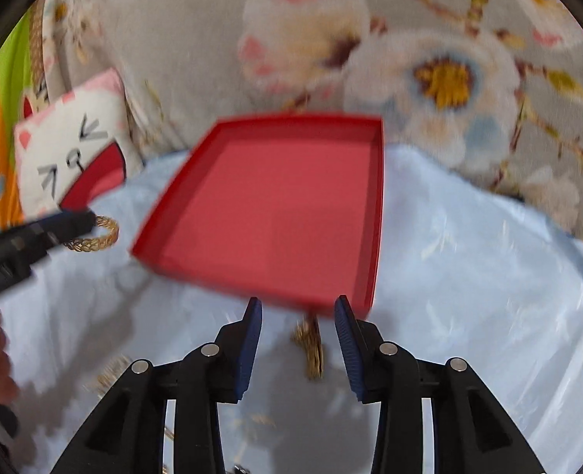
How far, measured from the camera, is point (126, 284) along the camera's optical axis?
0.784 feet

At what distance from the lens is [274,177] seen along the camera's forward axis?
0.30 metres

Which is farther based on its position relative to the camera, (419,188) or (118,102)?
(118,102)

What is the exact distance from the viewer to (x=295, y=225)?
0.25 meters

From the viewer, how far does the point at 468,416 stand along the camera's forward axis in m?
0.04

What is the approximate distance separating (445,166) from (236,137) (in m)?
0.30

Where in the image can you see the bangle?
[99, 241]

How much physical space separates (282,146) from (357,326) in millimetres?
295

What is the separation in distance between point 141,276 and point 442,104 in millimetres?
404

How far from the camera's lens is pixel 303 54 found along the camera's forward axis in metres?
0.23

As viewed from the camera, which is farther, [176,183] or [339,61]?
[176,183]

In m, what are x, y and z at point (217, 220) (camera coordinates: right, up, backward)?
(-0.088, 0.020, -0.274)

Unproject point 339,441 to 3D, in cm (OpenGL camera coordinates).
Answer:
(3.3, -14.2, -11.9)

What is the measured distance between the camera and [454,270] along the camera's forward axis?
0.19 m

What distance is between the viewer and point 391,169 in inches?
10.50

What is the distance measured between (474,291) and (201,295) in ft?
0.87

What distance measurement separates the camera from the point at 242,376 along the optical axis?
0.230 feet

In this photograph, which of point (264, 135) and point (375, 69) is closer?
point (375, 69)

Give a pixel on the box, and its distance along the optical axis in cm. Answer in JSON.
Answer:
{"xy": [281, 213], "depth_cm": 26.3}
